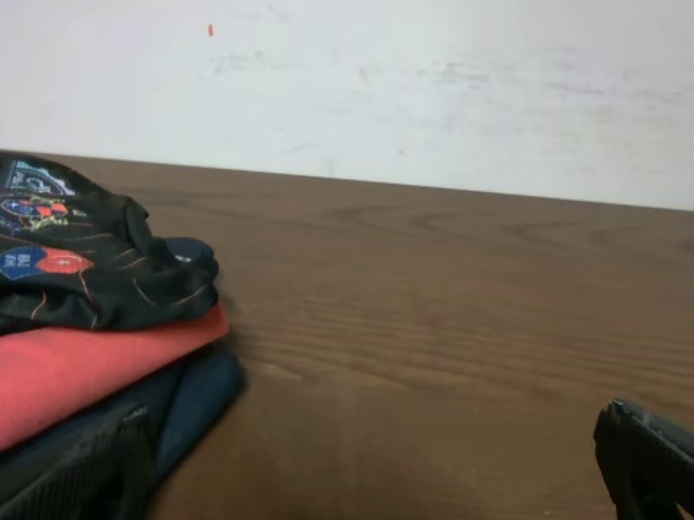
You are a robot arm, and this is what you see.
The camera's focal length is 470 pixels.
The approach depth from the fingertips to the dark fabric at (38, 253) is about 12 centimeters.
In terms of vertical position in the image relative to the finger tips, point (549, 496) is further down.
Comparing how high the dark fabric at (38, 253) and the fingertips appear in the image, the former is higher.
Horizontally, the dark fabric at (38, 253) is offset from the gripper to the left.
